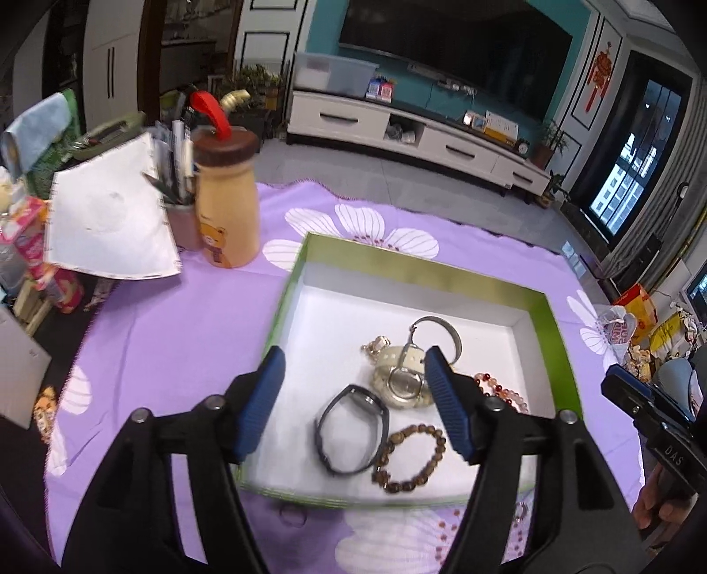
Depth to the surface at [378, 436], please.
19.7 centimetres.
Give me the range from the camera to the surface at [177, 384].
18.3 centimetres.
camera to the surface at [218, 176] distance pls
20.8 centimetres.
